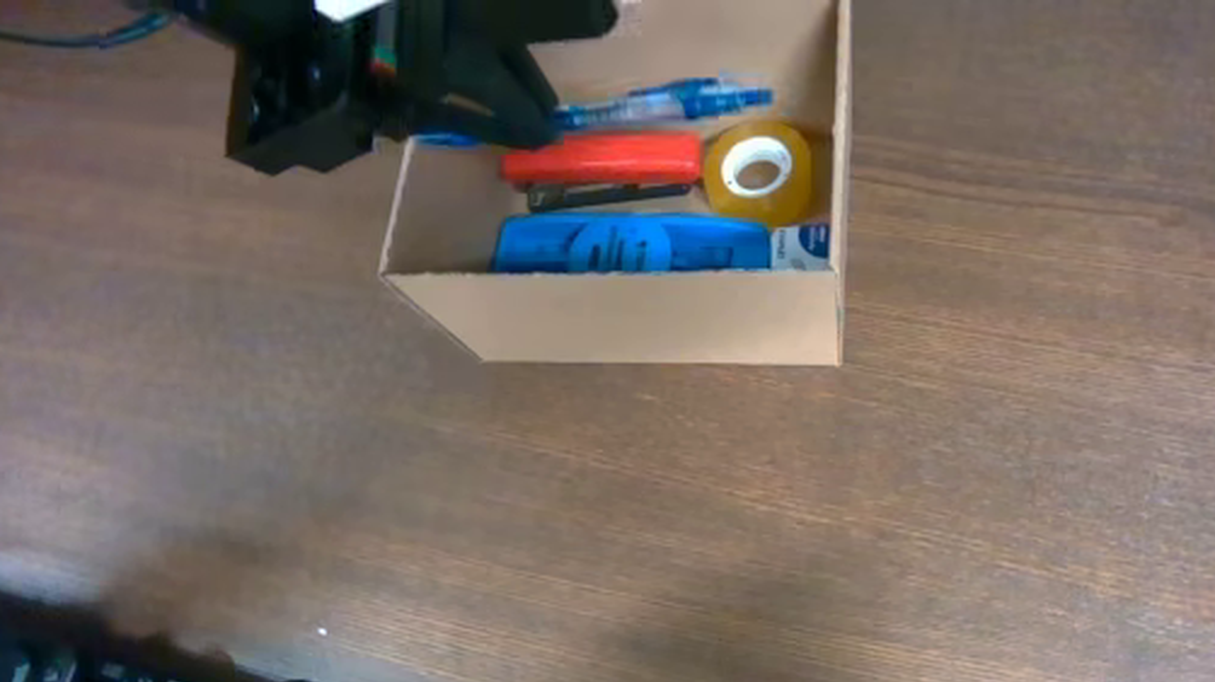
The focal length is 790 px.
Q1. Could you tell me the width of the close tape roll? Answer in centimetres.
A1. 5.5 centimetres

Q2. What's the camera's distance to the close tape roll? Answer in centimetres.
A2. 40.3 centimetres

